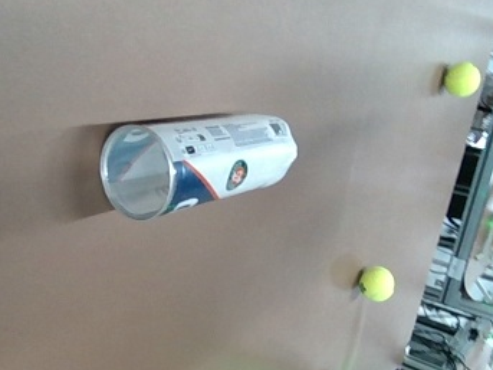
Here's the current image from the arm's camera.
Prompt: How wide does the hand have to open to take the can at pixel [163, 169] (millimetres)? Use a full sentence.
Response: Edge to edge, the can at pixel [163, 169] spans 67 mm.

Prompt: What depth would a depth sensor at the camera report for the can at pixel [163, 169] (millimetres)? Use a full sentence.
Response: From the viewpoint of this photo, the can at pixel [163, 169] is 421 mm away.

